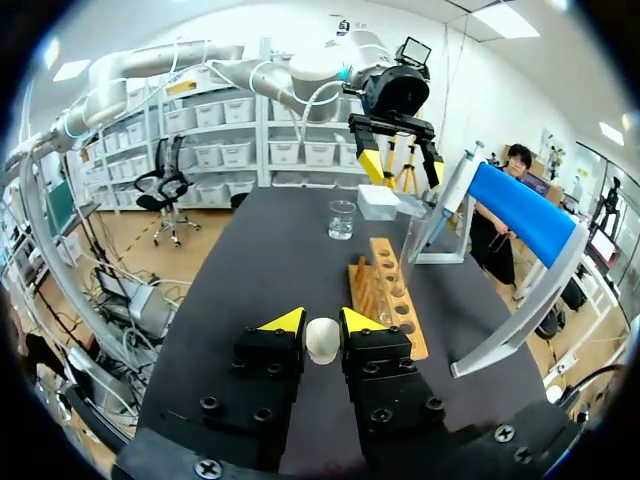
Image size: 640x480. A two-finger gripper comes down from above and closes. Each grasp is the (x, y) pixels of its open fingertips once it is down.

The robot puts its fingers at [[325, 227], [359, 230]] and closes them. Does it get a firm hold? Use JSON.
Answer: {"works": false, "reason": "misses"}

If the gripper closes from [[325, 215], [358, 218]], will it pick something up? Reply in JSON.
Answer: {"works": true}

